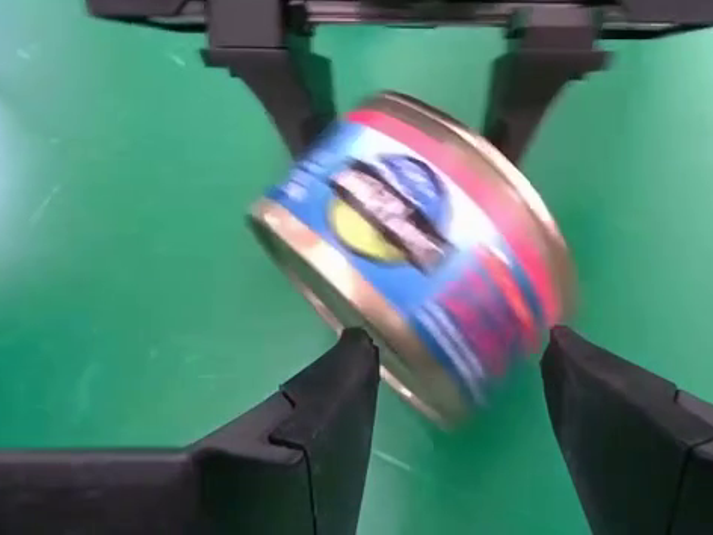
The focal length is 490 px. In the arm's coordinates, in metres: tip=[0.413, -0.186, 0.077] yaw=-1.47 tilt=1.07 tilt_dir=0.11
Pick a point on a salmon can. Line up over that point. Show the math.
Salmon can: at (404, 225)
Where the gripper would land: (459, 352)
Offset right in the picture ≈ -0.012 m
Offset up in the picture ≈ 0.018 m
Picture right, in the arm's axes = (cos(yaw), sin(yaw)) = (cos(-1.47), sin(-1.47)) = (0.101, -0.995)
Picture up, in the arm's axes = (-sin(yaw), cos(yaw)) = (0.995, 0.101)
Move = offset right × picture right + offset up × picture up = -0.012 × (0.101, -0.995) + 0.018 × (0.995, 0.101) = (0.017, 0.014) m
Goal = tip + move = (0.413, -0.186) + (0.017, 0.014) = (0.430, -0.172) m
Length of the move = √(0.017² + 0.014²) = 0.022 m
Lined up to begin with (within 0.02 m)? 0.022 ≥ 0.02, so no
